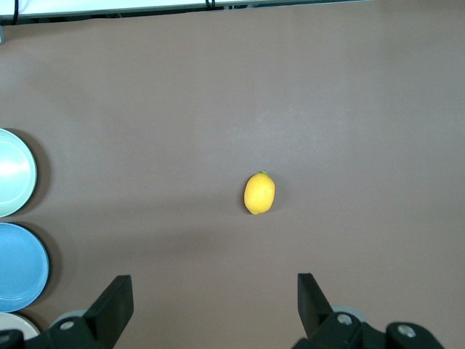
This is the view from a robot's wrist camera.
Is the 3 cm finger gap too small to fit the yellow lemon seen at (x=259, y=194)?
yes
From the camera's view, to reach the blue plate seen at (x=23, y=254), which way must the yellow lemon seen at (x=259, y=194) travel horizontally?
left
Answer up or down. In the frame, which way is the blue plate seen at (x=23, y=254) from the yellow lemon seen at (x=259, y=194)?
down
